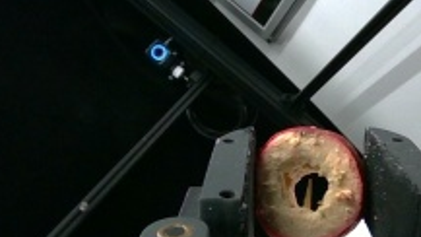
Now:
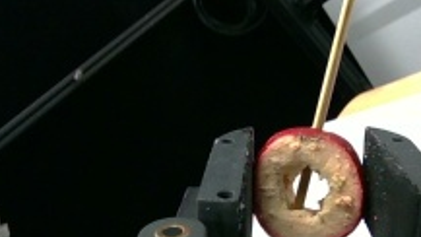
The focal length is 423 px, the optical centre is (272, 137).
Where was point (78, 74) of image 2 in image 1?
[84, 206]
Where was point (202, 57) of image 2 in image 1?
[203, 166]
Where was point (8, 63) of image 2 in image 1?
[16, 205]
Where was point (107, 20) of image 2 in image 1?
[108, 147]
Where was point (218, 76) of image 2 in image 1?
hidden
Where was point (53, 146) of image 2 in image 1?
out of view
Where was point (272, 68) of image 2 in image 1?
hidden
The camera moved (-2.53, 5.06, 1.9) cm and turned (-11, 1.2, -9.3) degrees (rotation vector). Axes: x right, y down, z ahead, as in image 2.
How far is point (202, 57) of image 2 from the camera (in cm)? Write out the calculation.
Same point in image 1: (203, 166)
Lens distortion: small
With the camera's turn undone = (203, 166) rotated by (11, -1.2, 9.3) degrees = (196, 72)
Shift in y = 72 - 57 = 15 px
Pixels from centre = 72 - 137 = -65 px
Depth = (focal length × move down - pixels from centre × move ahead) / shift = (423 × 5.06 - (-65) × 1.9) / 15 = (2140.38 - (-123.5)) / 15 = 2263.88 / 15 = 150.9 cm
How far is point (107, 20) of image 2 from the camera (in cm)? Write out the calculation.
Same point in image 1: (108, 147)
Lens distortion: small
With the camera's turn undone = (108, 147) rotated by (11, -1.2, 9.3) degrees = (102, 37)
Shift in y = 37 - 20 = 17 px
Pixels from centre = 37 - 137 = -100 px
Depth = (focal length × move down - pixels from centre × move ahead) / shift = (423 × 5.06 - (-100) × 1.9) / 17 = (2140.38 - (-190)) / 17 = 2330.38 / 17 = 137.1 cm
